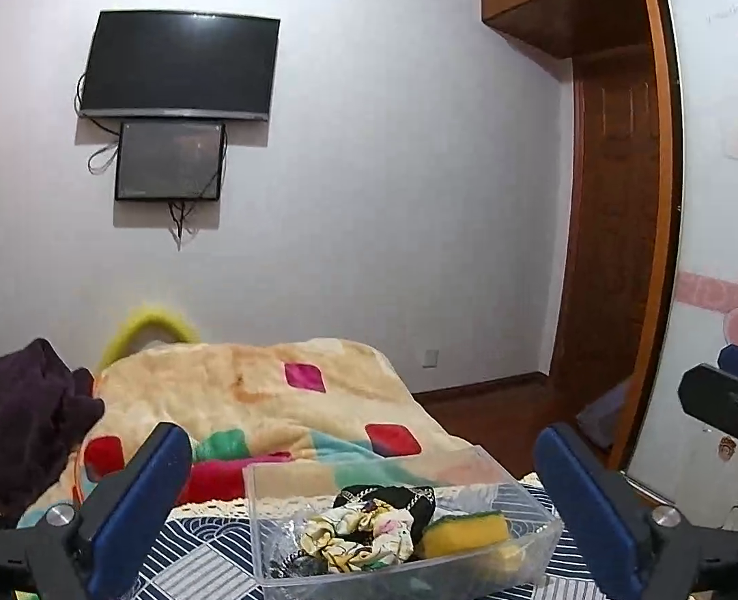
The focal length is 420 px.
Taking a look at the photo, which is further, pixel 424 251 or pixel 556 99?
pixel 556 99

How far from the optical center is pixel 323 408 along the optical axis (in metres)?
0.77

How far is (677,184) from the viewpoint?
3.487 ft

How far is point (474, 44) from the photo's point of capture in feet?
5.92

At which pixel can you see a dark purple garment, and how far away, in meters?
(16, 406), 0.534 meters

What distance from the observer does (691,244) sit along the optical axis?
105.6cm

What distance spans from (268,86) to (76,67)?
0.78 m

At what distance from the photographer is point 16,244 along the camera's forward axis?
45.13 inches

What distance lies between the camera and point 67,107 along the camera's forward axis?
3.717 ft

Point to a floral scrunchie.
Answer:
(358,540)

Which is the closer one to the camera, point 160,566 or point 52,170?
point 160,566

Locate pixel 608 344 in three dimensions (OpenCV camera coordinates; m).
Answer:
(1.279, 0.229, 1.975)

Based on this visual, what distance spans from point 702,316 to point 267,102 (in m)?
1.68

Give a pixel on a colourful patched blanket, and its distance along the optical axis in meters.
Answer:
[255,400], 0.769 meters

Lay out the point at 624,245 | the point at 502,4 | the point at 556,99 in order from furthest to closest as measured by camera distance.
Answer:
the point at 556,99 > the point at 624,245 > the point at 502,4

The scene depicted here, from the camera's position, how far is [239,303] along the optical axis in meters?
1.60

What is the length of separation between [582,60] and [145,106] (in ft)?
7.50

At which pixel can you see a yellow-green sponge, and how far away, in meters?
[465,536], 0.277 meters

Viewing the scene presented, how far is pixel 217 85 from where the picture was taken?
1.31 m

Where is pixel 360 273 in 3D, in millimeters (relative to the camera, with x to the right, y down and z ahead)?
(-35, -113, 1801)

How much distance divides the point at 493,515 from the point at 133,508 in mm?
302
